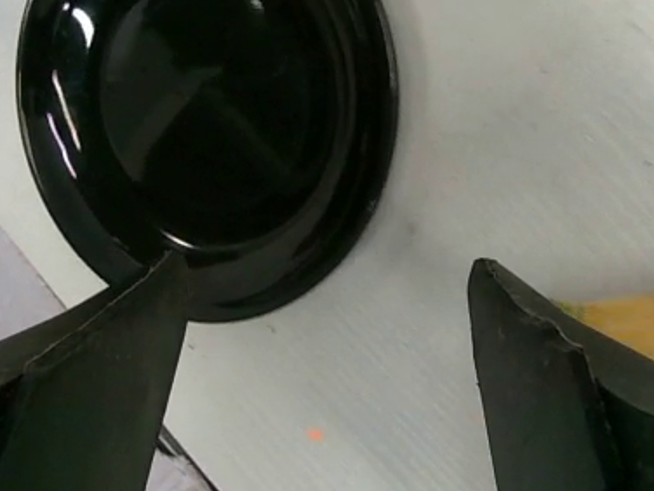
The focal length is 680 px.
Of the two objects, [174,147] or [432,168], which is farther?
[174,147]

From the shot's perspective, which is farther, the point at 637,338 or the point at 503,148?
the point at 503,148

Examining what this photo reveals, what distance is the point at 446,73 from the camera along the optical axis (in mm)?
201

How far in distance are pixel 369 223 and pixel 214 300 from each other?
5.8 centimetres

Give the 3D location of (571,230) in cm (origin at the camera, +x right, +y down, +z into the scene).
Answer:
(7.1, -0.4, 19.4)

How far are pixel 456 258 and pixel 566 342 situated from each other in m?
0.116

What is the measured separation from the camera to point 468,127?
7.92 inches

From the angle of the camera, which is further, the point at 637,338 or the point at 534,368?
the point at 637,338

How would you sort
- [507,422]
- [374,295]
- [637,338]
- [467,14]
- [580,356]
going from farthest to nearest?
[374,295], [467,14], [637,338], [507,422], [580,356]

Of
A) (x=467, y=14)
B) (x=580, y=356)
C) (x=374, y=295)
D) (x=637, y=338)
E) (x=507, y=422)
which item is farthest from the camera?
(x=374, y=295)

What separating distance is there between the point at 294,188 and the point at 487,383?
10.8 cm

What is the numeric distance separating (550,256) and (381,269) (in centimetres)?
5.4

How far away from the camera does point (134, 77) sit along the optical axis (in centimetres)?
24.4

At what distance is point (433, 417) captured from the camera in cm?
22.6

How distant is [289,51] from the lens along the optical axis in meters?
0.215

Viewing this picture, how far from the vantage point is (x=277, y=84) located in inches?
8.64

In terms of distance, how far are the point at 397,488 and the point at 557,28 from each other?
15.8cm

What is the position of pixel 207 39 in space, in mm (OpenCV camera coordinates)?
(-40, -70, 228)

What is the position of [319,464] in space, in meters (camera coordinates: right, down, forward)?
(-0.003, 0.078, 0.250)

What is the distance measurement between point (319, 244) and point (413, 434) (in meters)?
0.073

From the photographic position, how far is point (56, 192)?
25.6 cm

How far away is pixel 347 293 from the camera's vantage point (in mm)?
231

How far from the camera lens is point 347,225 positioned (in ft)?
0.685
